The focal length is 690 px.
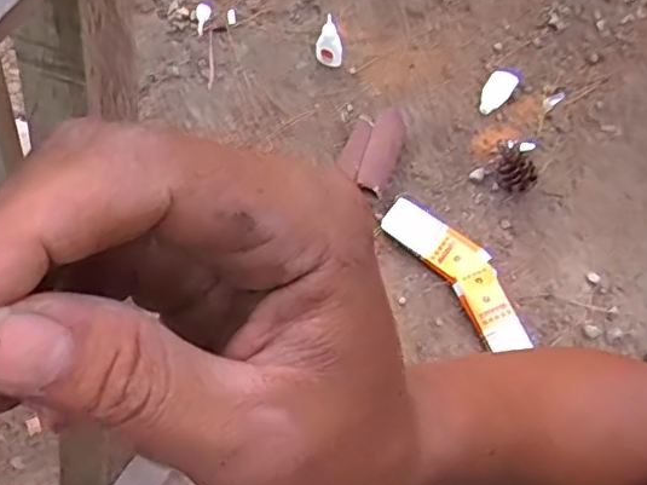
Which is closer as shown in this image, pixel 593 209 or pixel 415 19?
pixel 593 209

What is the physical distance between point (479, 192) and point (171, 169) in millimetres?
712

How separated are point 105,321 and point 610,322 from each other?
2.373 ft

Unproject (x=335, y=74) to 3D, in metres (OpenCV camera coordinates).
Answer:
(0.015, -0.210, 0.863)

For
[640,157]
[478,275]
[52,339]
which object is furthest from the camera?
[640,157]

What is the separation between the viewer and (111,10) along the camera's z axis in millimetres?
260

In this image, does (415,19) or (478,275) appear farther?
(415,19)

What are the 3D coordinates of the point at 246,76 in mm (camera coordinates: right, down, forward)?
(-96, -205, 853)

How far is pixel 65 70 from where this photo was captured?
0.846 feet

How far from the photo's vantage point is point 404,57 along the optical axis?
87.7cm

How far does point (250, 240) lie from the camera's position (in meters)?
0.14

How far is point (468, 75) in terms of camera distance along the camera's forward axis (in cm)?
86.0

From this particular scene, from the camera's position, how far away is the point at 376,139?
0.80 m

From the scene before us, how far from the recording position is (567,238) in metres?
0.79

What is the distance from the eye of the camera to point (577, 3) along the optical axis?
897 mm

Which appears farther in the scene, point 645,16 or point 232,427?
point 645,16

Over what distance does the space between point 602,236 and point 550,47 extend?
0.26m

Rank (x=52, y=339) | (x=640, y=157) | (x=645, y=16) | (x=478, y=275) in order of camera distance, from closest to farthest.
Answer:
(x=52, y=339), (x=478, y=275), (x=640, y=157), (x=645, y=16)

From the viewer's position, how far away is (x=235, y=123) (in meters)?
0.82

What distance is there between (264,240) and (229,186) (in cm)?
1.3

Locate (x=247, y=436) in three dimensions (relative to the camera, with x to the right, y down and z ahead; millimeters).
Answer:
(-15, 38, 137)

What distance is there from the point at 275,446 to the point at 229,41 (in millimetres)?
802

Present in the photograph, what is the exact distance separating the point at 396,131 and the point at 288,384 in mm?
687
